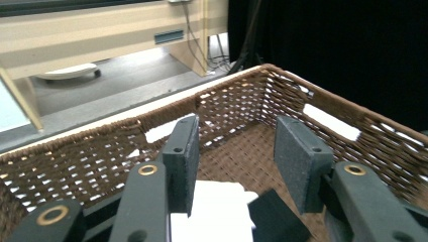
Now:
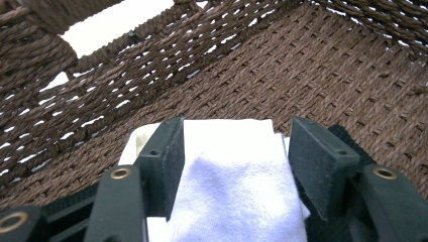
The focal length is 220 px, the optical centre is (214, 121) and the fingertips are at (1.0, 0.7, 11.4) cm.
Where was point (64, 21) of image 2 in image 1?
[149, 128]
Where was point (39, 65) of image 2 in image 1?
[131, 145]
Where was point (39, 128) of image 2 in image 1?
[116, 178]
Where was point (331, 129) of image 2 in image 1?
[269, 191]
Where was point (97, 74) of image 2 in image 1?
[153, 152]
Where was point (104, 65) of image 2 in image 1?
[157, 148]
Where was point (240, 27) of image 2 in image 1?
[226, 133]
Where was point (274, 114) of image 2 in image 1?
[242, 182]
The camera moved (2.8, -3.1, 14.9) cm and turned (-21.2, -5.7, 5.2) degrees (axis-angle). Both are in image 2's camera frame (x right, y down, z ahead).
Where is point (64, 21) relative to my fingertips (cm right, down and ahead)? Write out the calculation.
Match in image 1: (149, 128)
Lens distortion: small
With the camera's turn undone = (149, 128) rotated by (21.2, 5.7, -5.2) degrees = (167, 50)
Disparity in x = 167 - 64 = 103 px
Pixels from centre = 167 - 214 = -47 px
Depth = (focal length * move right - pixels from centre * move ahead) / disparity = (220 * 2.8 - (-47) * 14.9) / 103 = (616 - (-700.3)) / 103 = 1316.3 / 103 = 12.8 cm
Right of the camera: about -8.9 cm
Down from the camera: about -5.9 cm
Offset = (right, down, depth) - fingertips = (-8.9, -5.9, 12.8) - (1.0, 0.7, 11.4) = (-9.9, -6.6, 1.4) cm
Between the fingers? no
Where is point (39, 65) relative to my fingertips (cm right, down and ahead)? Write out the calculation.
Match in image 1: (131, 145)
Lens distortion: small
With the camera's turn undone = (131, 145) rotated by (21.2, 5.7, -5.2) degrees = (153, 69)
Disparity in x = 153 - 39 = 114 px
Pixels from centre = 153 - 214 = -61 px
Depth = (focal length * move right - pixels from centre * move ahead) / disparity = (220 * 2.8 - (-61) * 14.9) / 114 = (616 - (-908.9)) / 114 = 1524.9 / 114 = 13.4 cm
Right of the camera = (x - centre x) * depth / focal length = (39 - 214) * 13.4 / 220 = -10.7 cm
Down from the camera = (y - centre y) * depth / focal length = (65 - 121) * 13.4 / 220 = -3.4 cm
Offset = (right, down, depth) - fingertips = (-10.7, -3.4, 13.4) - (1.0, 0.7, 11.4) = (-11.7, -4.1, 2.0) cm
Between the fingers? no
